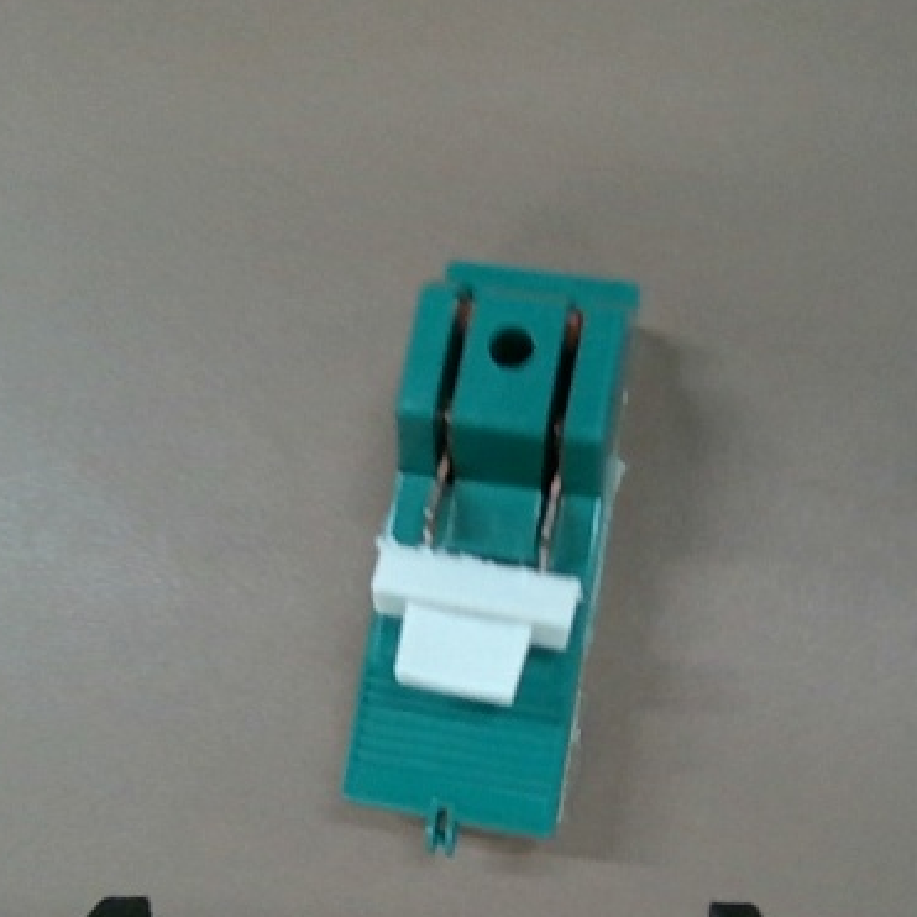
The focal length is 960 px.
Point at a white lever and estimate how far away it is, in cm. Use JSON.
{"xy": [475, 626], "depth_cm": 17.9}
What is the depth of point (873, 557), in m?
0.220
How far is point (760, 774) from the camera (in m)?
0.214
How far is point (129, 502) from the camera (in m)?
0.238
